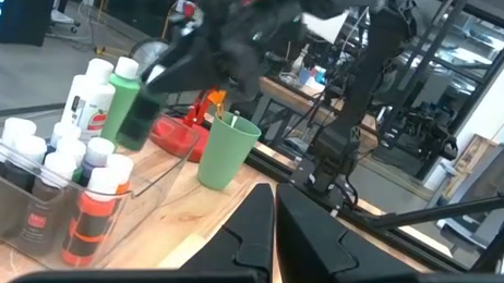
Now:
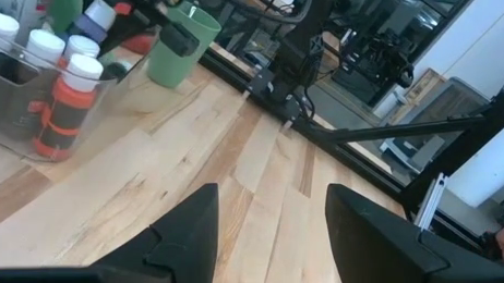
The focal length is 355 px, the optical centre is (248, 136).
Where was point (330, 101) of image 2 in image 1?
[374, 178]
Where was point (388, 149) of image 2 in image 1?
[447, 225]
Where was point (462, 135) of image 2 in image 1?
out of view
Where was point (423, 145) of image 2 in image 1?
[485, 217]
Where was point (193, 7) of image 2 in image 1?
[234, 116]
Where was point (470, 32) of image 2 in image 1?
out of view
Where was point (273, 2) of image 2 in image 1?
[305, 92]
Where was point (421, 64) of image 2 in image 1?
[465, 132]
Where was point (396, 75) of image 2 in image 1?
[439, 148]
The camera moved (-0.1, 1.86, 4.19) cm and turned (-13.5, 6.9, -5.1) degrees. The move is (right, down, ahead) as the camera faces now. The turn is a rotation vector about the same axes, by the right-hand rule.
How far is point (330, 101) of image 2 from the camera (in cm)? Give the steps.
Match in image 1: (374, 178)
Lens distortion: small
Corrected for the turn = (374, 178) rotated by (13.5, -6.9, 5.1) degrees = (327, 103)
Disparity in x = 327 - 330 = -3 px, too small to triangulate
Depth ≈ 356.0 cm
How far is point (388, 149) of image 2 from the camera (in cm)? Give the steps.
Match in image 1: (447, 225)
Lens distortion: small
Corrected for the turn = (447, 225) rotated by (13.5, -6.9, 5.1) degrees = (384, 151)
Disparity in x = 384 - 388 = -4 px, too small to triangulate
Depth ≈ 255.4 cm
